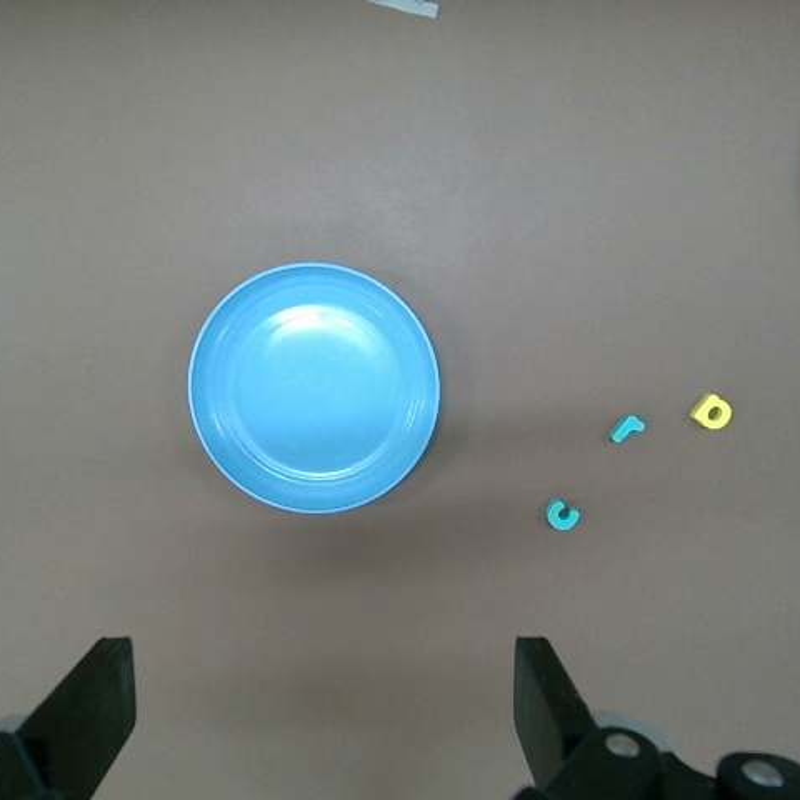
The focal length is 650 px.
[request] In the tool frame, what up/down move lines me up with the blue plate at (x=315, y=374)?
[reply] Up: 57 millimeters
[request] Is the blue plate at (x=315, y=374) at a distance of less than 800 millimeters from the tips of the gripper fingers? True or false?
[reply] True
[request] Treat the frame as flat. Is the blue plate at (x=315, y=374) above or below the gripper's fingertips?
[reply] Above
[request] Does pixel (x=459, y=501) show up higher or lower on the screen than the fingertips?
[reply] Higher
